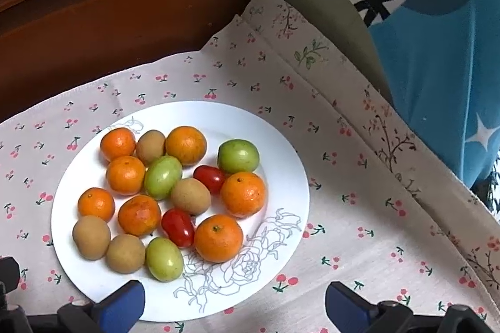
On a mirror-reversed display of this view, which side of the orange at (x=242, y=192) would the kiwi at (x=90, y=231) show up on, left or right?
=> right
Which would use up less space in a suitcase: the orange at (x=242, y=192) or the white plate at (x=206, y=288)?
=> the orange
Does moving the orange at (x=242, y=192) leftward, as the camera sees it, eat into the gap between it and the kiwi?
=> yes
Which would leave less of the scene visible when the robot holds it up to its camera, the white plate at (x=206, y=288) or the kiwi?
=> the white plate
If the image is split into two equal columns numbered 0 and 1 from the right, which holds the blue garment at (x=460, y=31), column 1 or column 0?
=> column 0
